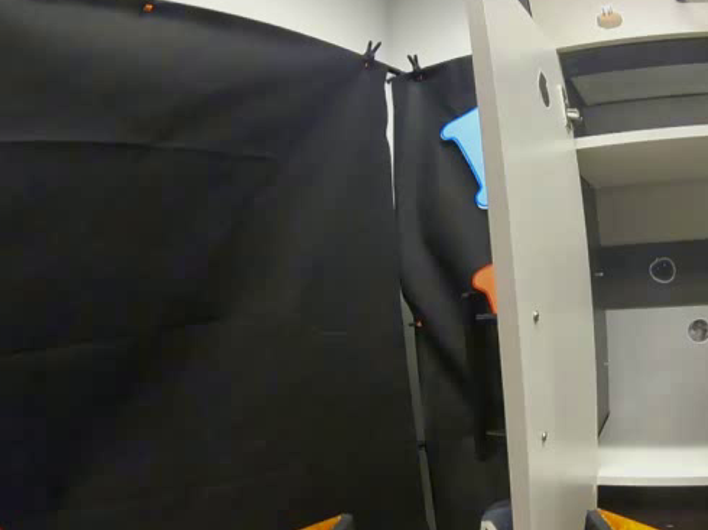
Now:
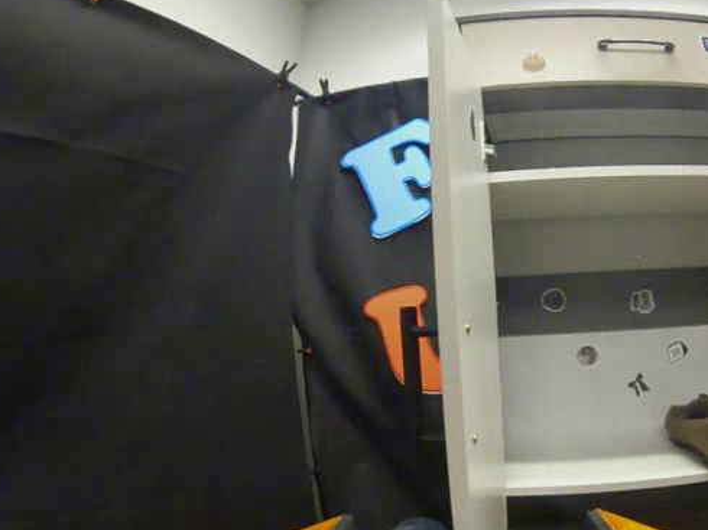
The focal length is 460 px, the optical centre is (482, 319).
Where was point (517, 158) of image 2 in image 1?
[610, 120]
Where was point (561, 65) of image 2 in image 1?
[639, 20]
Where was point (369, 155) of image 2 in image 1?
[467, 126]
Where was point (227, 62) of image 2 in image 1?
[307, 49]
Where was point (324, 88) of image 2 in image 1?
[414, 64]
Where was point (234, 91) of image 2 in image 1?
[319, 76]
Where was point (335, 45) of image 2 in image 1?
[421, 20]
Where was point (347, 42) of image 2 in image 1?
[432, 16]
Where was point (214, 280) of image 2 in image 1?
[318, 261]
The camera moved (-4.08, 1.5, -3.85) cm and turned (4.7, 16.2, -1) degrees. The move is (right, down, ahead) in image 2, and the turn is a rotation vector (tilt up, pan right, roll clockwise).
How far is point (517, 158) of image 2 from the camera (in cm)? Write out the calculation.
Same point in image 1: (610, 120)
Lens distortion: too large to triangulate
Depth by eye ≈ 81.7 cm
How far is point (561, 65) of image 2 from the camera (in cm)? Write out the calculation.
Same point in image 1: (639, 20)
Lens distortion: too large to triangulate
Depth by eye ≈ 55.8 cm
